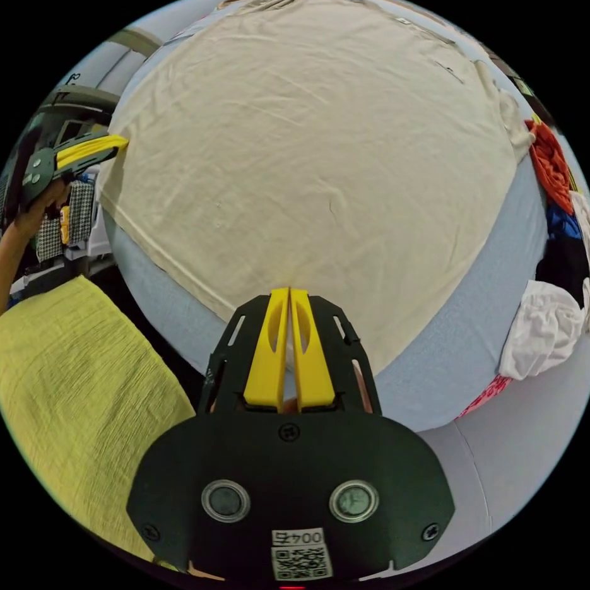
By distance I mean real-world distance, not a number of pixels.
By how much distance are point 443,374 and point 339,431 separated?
1.188 ft

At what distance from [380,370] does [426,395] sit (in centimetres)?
16.4

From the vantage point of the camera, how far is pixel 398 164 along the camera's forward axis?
155 mm

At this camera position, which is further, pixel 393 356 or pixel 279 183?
pixel 393 356

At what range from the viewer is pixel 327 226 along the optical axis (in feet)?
0.62

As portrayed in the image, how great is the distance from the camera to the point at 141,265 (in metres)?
0.23

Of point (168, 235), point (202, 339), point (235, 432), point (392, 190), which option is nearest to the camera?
point (235, 432)

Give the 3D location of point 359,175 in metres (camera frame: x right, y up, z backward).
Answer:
(0.074, 0.136, -0.165)

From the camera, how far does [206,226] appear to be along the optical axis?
200mm

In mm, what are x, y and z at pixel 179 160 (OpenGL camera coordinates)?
(-160, 189, -170)

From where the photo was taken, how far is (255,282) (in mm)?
218

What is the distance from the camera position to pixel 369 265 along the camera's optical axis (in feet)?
0.65

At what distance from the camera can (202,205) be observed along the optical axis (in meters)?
0.19

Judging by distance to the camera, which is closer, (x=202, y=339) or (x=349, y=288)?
(x=349, y=288)

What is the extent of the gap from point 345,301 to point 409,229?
0.12 meters

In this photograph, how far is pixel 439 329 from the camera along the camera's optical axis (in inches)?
8.63

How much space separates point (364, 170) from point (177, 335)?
1.229 ft

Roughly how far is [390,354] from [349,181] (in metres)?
0.24

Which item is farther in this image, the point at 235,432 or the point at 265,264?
the point at 265,264

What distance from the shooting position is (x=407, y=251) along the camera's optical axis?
7.35 inches

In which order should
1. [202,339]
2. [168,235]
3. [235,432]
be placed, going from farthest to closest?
1. [202,339]
2. [168,235]
3. [235,432]

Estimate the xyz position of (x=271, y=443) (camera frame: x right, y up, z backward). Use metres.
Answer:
(-0.007, -0.045, -0.041)

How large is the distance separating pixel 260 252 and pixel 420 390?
1.259 feet
